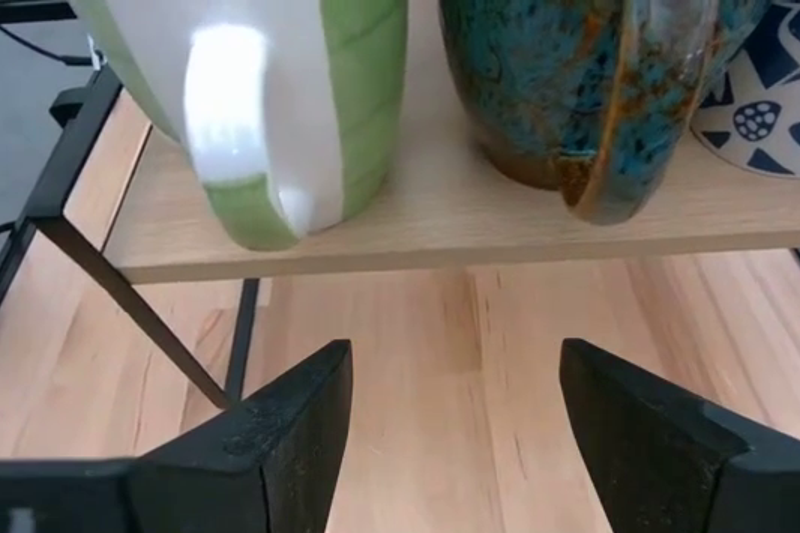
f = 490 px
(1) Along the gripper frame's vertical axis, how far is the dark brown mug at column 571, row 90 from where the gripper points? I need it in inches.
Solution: 2.2 in up
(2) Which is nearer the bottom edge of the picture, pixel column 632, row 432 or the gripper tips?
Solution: pixel column 632, row 432
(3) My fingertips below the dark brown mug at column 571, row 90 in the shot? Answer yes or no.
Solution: yes
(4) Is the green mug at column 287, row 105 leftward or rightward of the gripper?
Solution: left
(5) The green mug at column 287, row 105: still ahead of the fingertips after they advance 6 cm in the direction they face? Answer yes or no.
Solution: no
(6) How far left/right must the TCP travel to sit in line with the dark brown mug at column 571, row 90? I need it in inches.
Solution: 1.3 in right
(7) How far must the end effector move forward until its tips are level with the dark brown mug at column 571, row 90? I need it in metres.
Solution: about 0.049 m
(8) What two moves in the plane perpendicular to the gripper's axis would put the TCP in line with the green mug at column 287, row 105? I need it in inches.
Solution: 1.7 in left, 2.1 in up
